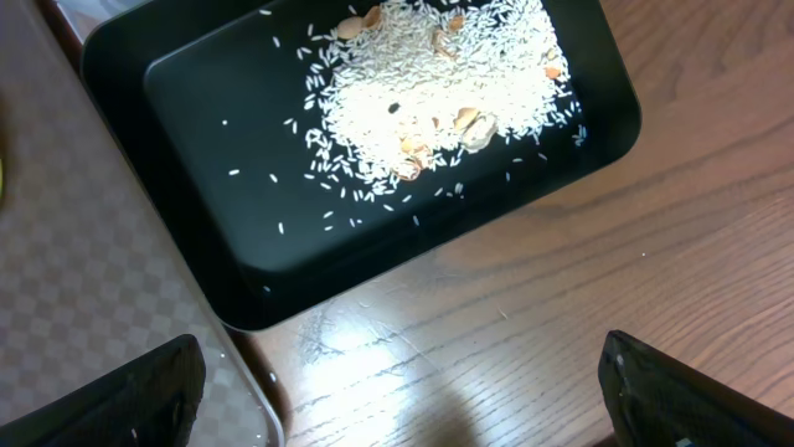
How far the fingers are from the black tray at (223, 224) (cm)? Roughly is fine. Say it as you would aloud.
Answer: Twenty-one centimetres
